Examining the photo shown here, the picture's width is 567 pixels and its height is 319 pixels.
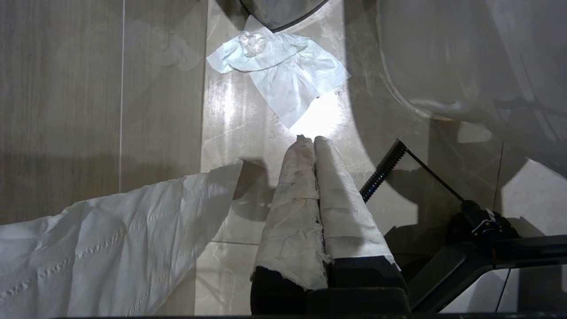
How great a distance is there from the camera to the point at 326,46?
1.920 ft

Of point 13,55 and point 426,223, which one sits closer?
point 13,55

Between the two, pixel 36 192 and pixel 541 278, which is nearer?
pixel 36 192

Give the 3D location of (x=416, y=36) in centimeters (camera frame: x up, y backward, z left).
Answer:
(21.1, -46.4, -21.3)

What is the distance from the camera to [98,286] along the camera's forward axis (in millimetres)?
126

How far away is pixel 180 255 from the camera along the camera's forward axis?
9.41 inches

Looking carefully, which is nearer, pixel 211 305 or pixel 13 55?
pixel 13 55

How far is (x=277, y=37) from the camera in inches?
22.03

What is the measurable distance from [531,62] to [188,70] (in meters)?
0.450

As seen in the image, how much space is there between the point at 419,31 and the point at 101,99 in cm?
45.2

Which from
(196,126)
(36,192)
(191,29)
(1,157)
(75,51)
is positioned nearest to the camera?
(1,157)

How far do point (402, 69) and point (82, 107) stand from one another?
0.510 metres

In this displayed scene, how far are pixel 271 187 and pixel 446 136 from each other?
384 mm

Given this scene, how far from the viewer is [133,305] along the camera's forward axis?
0.521ft

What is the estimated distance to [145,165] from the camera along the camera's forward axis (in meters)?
0.378

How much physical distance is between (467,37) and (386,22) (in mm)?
272

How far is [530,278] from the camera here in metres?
0.353

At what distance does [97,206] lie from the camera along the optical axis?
11.9 cm

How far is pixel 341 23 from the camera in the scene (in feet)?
1.915

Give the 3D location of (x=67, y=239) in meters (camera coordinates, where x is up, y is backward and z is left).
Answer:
(-0.026, -0.104, 0.079)

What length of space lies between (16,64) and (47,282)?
186 millimetres

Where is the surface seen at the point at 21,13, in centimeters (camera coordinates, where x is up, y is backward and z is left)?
(10.7, -20.0, 18.5)

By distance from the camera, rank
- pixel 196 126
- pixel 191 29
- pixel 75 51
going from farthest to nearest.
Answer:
pixel 196 126, pixel 191 29, pixel 75 51
